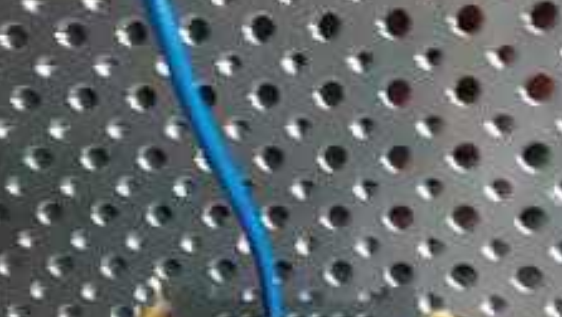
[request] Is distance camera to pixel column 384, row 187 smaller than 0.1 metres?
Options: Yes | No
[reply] No
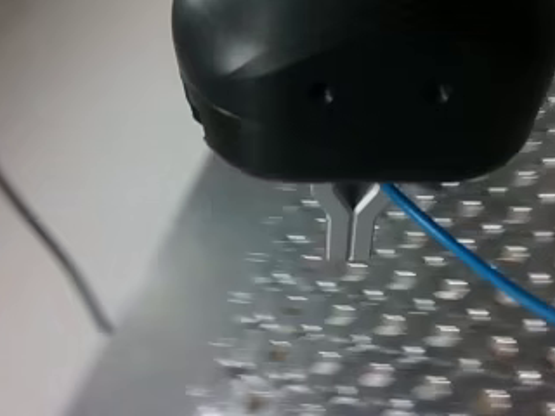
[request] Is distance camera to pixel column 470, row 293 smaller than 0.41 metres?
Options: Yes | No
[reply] Yes
